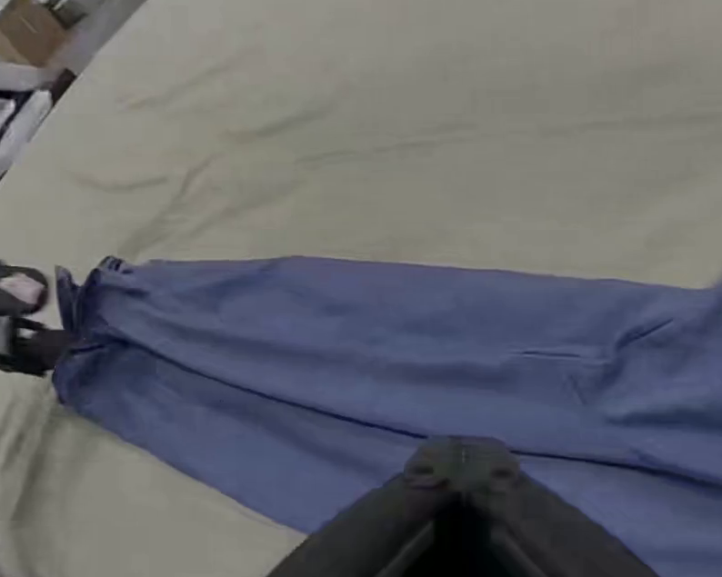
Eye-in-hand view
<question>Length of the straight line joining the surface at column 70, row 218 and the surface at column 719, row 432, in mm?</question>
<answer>727 millimeters</answer>
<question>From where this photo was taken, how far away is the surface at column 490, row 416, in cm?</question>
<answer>24.0 centimeters</answer>
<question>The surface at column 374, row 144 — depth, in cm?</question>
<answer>39.3 centimeters</answer>
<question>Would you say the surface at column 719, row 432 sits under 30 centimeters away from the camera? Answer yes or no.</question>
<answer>yes</answer>
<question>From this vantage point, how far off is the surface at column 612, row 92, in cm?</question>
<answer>30.3 centimeters</answer>
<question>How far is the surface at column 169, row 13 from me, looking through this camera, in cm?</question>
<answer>101.7 centimeters</answer>
